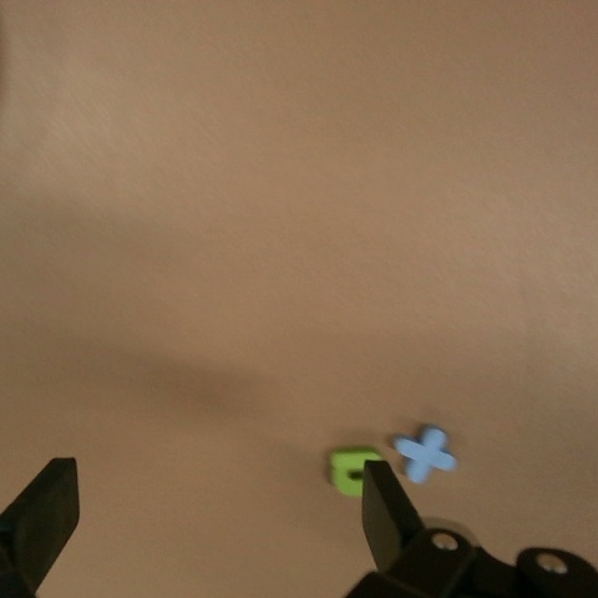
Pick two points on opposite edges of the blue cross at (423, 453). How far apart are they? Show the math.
Actual size ~ 2.2 cm
Opposite edges: (406, 461), (446, 444)
Size in the image = sqrt((446 - 406)**2 + (461 - 444)**2) = 43 px
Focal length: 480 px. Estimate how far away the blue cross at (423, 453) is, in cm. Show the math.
Distance from the camera = focal length * actual size / size in the image = 480 * 2.2 / 43 = 24.6 cm
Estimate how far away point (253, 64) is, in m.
0.234
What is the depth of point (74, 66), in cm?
24.3
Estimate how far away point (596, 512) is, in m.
0.244
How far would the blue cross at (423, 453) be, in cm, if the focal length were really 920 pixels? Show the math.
Distance from the camera = focal length * actual size / size in the image = 920 * 2.2 / 43 = 47.1 cm
